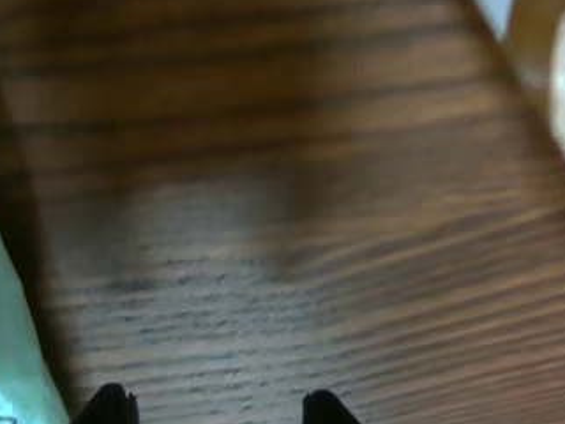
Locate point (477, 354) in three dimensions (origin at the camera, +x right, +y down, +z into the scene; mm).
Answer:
(43, 31, 131)

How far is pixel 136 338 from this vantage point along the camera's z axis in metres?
0.12

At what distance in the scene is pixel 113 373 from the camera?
11.9 cm

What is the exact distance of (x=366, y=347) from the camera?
0.12 m

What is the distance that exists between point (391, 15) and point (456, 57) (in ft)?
0.05

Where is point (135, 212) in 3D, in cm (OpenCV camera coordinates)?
(-2.8, 0.0, 10.5)

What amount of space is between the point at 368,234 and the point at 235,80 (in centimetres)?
4.0

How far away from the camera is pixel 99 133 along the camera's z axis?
0.10m

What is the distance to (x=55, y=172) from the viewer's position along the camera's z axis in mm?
100

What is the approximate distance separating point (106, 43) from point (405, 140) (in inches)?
2.19

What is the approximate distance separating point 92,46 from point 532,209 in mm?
89

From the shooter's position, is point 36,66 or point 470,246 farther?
point 470,246

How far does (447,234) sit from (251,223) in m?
0.04

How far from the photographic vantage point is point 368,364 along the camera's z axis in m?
0.13

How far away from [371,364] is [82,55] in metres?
0.09

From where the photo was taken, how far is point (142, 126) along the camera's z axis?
0.10 metres

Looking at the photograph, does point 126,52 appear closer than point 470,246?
Yes

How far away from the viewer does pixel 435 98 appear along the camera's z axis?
105 millimetres

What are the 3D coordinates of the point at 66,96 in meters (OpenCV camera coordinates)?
(-0.037, -0.020, 0.095)

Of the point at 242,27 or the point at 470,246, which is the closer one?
the point at 242,27

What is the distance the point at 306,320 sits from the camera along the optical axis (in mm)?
121
